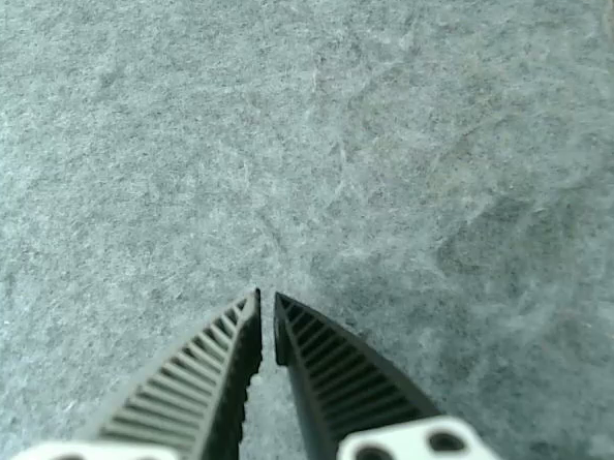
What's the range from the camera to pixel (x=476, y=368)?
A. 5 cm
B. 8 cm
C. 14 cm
C
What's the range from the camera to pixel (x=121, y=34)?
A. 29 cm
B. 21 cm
B
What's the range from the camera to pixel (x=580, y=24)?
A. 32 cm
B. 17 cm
B
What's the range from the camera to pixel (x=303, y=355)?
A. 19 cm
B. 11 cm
B
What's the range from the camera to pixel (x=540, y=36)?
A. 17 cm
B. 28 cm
A
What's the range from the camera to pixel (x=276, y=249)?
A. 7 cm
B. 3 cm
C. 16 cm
C
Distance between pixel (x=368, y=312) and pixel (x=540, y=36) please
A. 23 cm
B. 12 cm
B
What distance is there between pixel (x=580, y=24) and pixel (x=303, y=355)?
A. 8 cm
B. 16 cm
B
